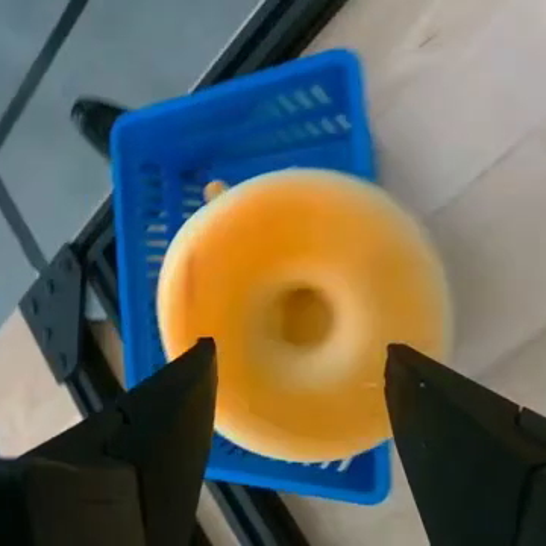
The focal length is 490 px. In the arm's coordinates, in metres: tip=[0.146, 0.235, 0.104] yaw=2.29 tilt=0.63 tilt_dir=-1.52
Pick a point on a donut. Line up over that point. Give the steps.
Donut: pixel (301, 278)
Where the gripper would land: (341, 350)
Gap right in the picture ≈ -0.010 m
Gap up in the picture ≈ 0.019 m
Picture right, in the arm's axes = (cos(yaw), sin(yaw)) = (cos(2.29), sin(2.29)) = (-0.659, 0.752)
Picture up, in the arm's axes = (-sin(yaw), cos(yaw)) = (-0.752, -0.659)
Move = gap right * picture right + gap up * picture up = -0.010 * (-0.659, 0.752) + 0.019 * (-0.752, -0.659) = (-0.008, -0.020) m
Goal = tip + move = (0.146, 0.235) + (-0.008, -0.020) = (0.138, 0.215) m
Length of the move = sqrt((-0.008)^2 + (-0.020)^2) = 0.022 m
Already lined up (within 0.02 m)? 0.022 >= 0.02, so no
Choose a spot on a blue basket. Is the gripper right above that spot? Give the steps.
Blue basket: pixel (276, 120)
Where the gripper would land: (341, 350)
Gap right in the picture ≈ -0.045 m
Gap up in the picture ≈ 0.086 m
Picture right, in the arm's axes = (cos(yaw), sin(yaw)) = (cos(2.29), sin(2.29)) = (-0.659, 0.752)
Picture up, in the arm's axes = (-sin(yaw), cos(yaw)) = (-0.752, -0.659)
Move = gap right * picture right + gap up * picture up = -0.045 * (-0.659, 0.752) + 0.086 * (-0.752, -0.659) = (-0.035, -0.091) m
Goal = tip + move = (0.146, 0.235) + (-0.035, -0.091) = (0.111, 0.144) m
Length of the move = sqrt((-0.035)^2 + (-0.091)^2) = 0.097 m
Lined up (within 0.02 m)? 0.097 >= 0.02, so no
